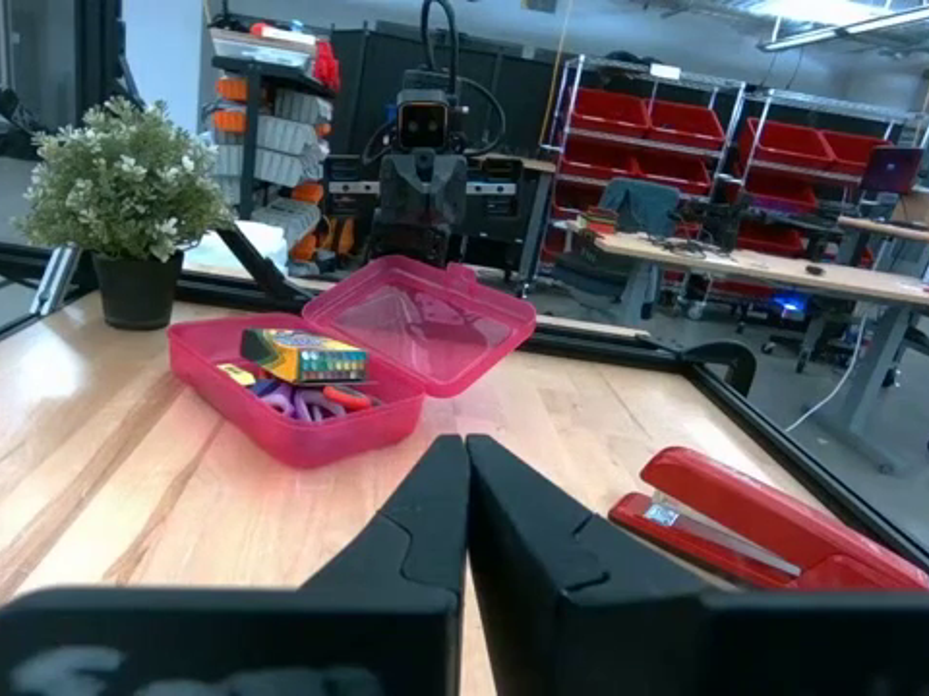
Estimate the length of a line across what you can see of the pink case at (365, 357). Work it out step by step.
True span ≈ 29.2 cm
Opposite edges: (216, 405), (529, 305)
Apparent span = √((529 - 216)² + (405 - 305)²) = 329 px
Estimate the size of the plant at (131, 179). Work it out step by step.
True span ≈ 16.3 cm
Opposite edges: (33, 170), (220, 188)
Apparent span = √((220 - 33)² + (188 - 170)²) = 188 px
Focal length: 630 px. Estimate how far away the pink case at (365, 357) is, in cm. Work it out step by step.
Depth = focal length · true span / apparent span = 630 · 29.2 / 329 = 55.9 cm
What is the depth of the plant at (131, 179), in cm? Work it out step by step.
Depth = focal length · true span / apparent span = 630 · 16.3 / 188 = 54.6 cm
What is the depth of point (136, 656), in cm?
3.6
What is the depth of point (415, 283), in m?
0.647
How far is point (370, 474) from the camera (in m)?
0.448
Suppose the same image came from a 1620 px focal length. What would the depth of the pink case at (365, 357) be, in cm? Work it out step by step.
Depth = focal length · true span / apparent span = 1620 · 29.2 / 329 = 143.8 cm
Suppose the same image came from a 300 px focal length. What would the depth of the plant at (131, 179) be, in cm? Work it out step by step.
Depth = focal length · true span / apparent span = 300 · 16.3 / 188 = 26.0 cm
